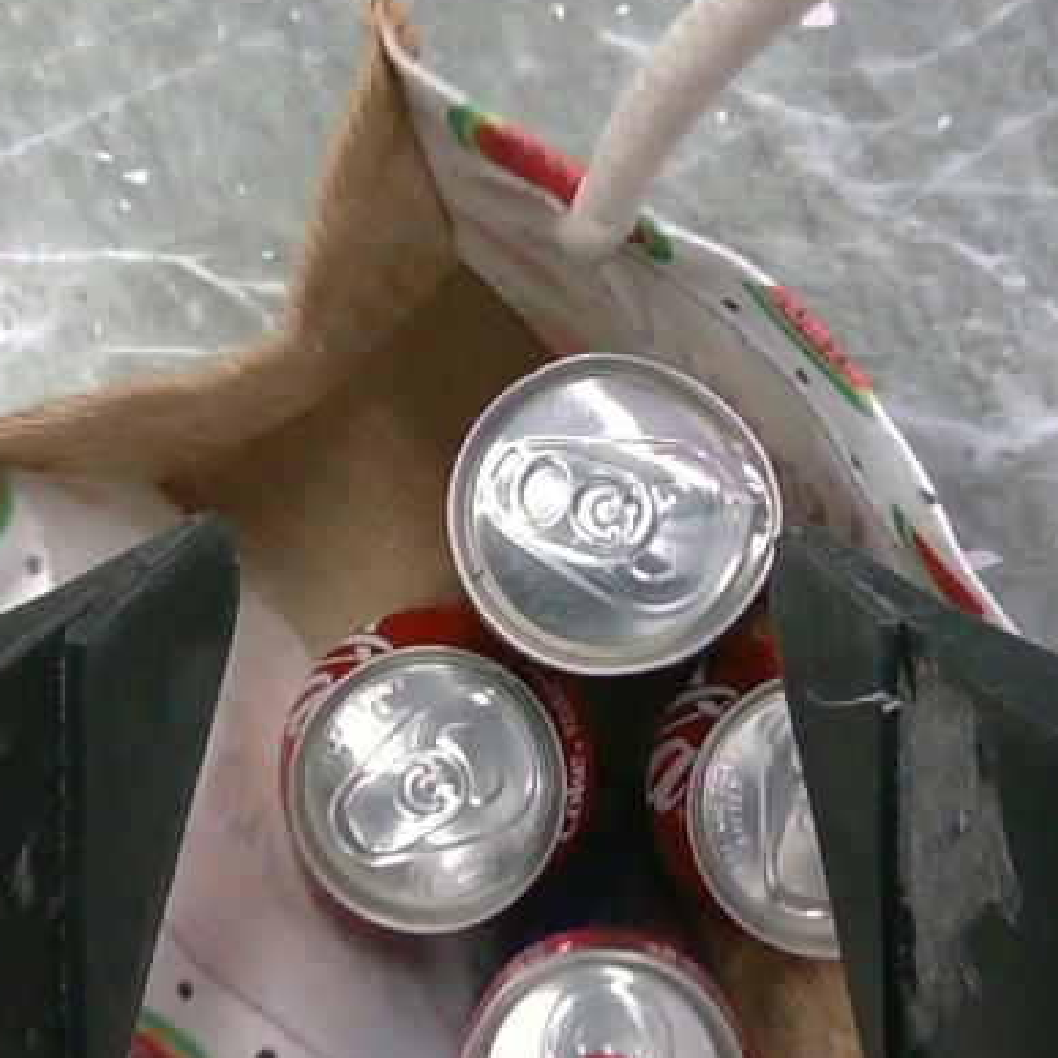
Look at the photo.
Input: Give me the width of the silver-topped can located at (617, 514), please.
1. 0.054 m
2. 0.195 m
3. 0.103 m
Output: 1.
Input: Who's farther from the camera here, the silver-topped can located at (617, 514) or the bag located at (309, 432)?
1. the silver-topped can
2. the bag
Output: 2.
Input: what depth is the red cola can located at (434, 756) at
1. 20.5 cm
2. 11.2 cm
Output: 1.
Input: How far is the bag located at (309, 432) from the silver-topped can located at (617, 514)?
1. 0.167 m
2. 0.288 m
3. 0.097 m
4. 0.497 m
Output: 1.
